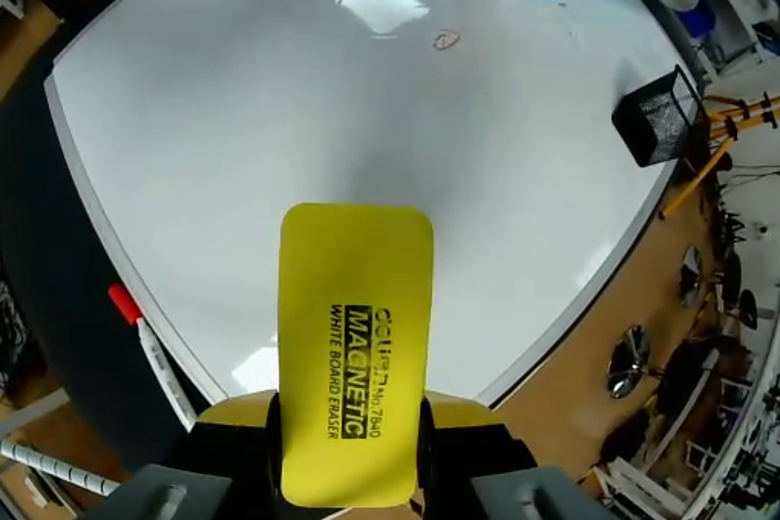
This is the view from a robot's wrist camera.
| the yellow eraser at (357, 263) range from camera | 4 in |
